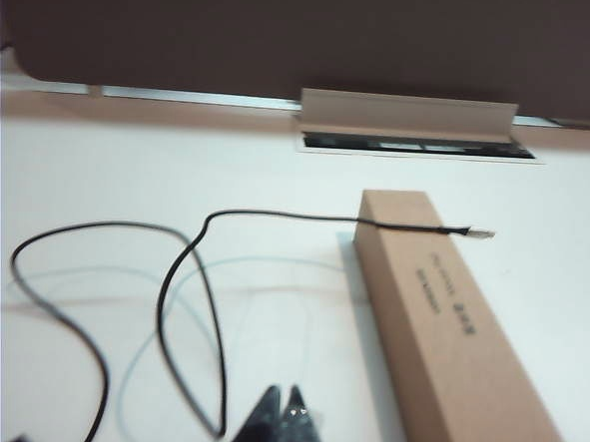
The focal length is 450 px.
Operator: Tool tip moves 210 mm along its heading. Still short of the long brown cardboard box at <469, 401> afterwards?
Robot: No
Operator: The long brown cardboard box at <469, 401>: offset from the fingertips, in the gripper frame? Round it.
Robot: 0.09 m right, 0.14 m down, 0.12 m forward
